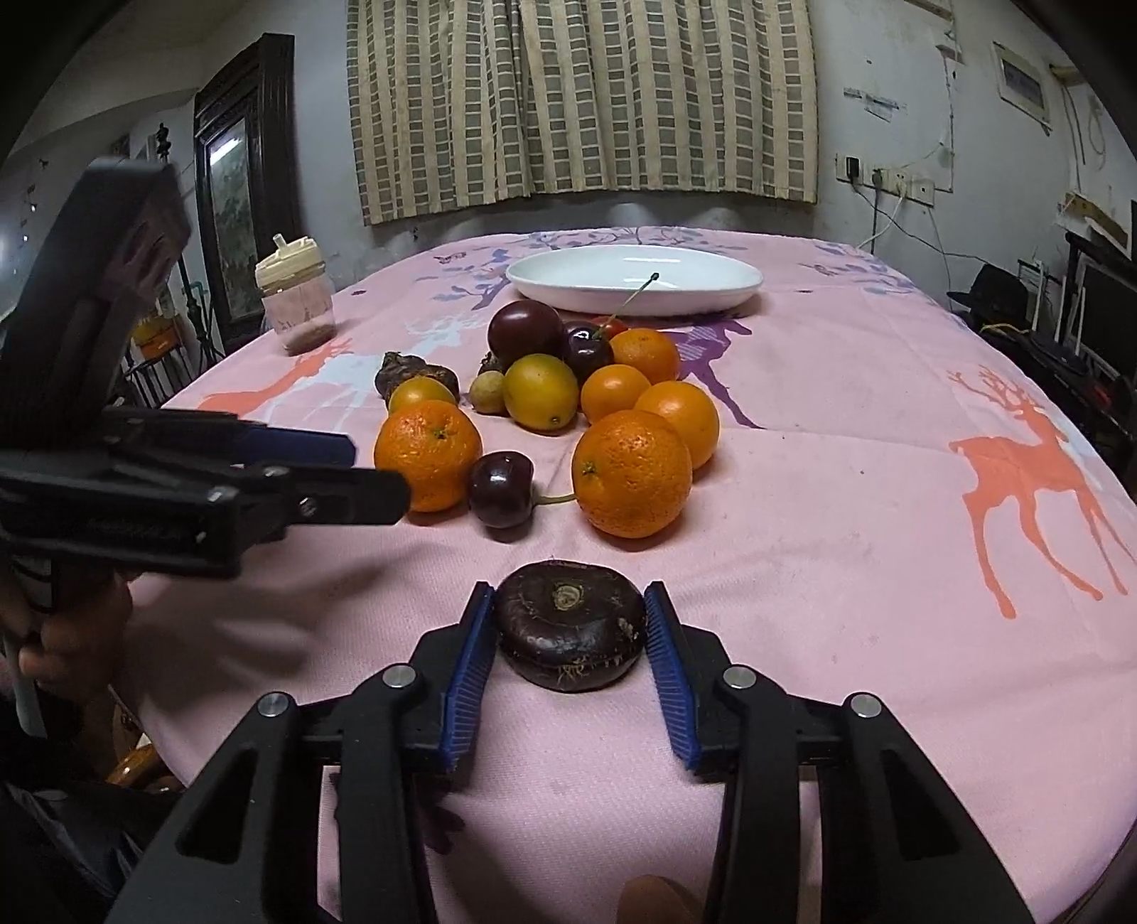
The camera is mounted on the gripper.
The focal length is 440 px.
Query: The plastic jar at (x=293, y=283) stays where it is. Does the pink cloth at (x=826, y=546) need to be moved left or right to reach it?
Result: left
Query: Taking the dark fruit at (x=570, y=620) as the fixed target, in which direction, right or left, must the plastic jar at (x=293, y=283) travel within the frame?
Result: right
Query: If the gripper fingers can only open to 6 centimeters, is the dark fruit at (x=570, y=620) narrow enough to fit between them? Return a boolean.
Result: True
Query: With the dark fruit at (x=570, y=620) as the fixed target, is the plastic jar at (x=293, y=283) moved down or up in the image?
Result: down
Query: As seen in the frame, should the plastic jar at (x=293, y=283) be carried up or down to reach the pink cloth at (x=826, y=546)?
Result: down
